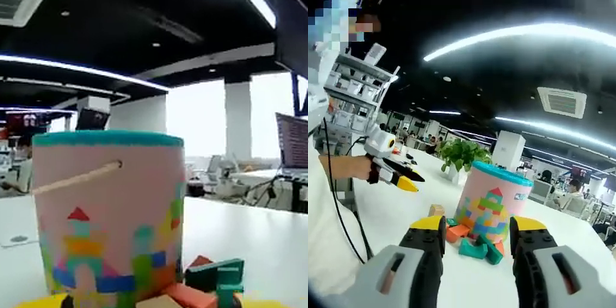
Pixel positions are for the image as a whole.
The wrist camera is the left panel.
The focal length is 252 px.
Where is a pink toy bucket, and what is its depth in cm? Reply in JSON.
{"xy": [107, 221], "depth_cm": 23.7}
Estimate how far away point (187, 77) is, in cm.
518.4
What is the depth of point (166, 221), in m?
0.262
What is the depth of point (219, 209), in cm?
79.4
